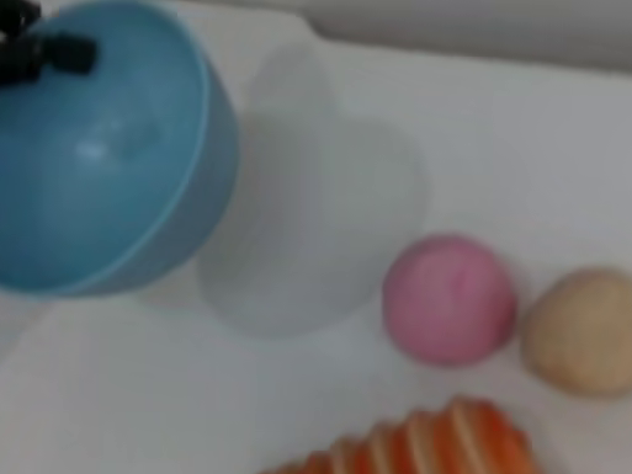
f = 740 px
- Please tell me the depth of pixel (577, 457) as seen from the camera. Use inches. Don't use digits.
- Seventeen inches.
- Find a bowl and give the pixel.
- (90, 154)
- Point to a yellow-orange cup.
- Yellow-orange cup not found.
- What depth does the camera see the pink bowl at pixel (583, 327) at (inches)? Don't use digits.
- Pink bowl not visible.
